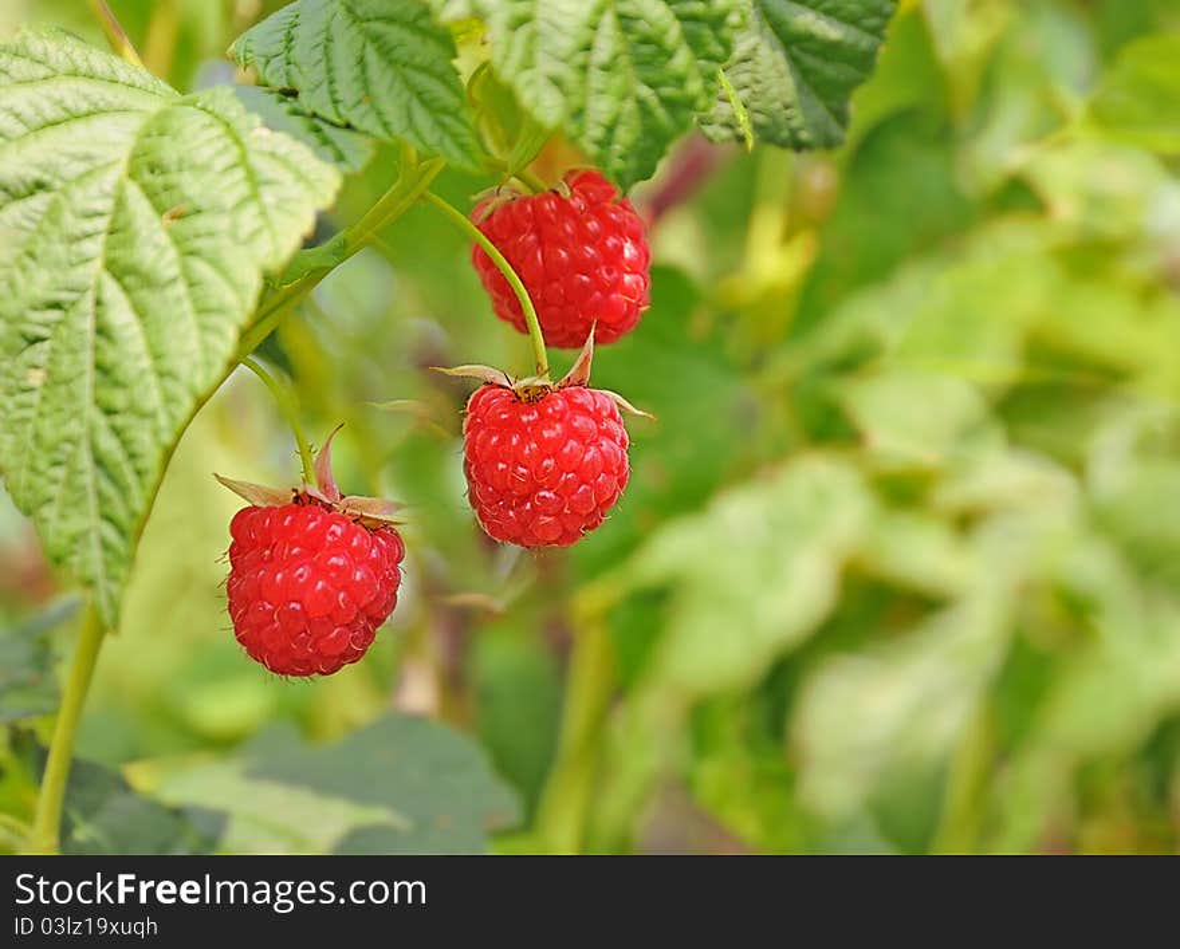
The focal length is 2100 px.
What's the distance from my viewpoint to the red raspberry located at (569, 260) in metres?
=> Approx. 0.220 m
Does the surface at (596, 481) fall at a range of less than 0.3 m from the camera?
=> Yes
Say the depth of the surface at (378, 7). Report lengths in metres.
=> Approx. 0.205 m
So how far away from us is the surface at (585, 467) in this picture in metres?
=> Approx. 0.218 m
Quick one: depth of the surface at (530, 201) in metres?
=> Approx. 0.225 m
